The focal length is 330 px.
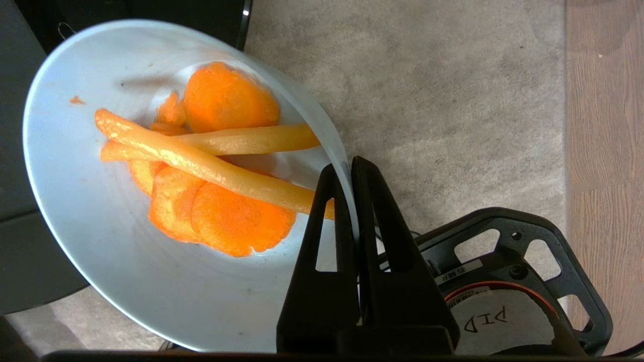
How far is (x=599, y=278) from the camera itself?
2.750 feet

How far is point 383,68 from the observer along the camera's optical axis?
665 millimetres

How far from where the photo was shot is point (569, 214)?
0.773 metres

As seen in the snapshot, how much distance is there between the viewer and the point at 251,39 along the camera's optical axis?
2.207 ft

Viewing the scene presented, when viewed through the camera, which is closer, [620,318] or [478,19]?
[478,19]

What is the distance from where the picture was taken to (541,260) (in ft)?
2.529

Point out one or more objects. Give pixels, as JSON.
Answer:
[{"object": "scraps", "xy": [211, 171]}, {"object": "dish", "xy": [101, 261]}]

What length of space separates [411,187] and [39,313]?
119.3 centimetres

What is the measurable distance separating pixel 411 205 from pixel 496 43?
383mm

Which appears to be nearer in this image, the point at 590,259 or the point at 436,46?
the point at 436,46

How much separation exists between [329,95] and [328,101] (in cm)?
1.2

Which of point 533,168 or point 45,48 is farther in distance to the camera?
point 533,168

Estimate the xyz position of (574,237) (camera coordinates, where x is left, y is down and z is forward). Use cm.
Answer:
(-62.6, 13.6, 79.8)

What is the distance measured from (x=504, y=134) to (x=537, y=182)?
0.148m

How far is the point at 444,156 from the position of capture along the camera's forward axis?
2.388 ft

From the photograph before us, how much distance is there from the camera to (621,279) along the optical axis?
836 mm

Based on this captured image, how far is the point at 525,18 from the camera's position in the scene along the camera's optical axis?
2.006 feet

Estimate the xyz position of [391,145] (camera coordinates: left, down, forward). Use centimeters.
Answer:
(-15.3, -8.4, 72.5)
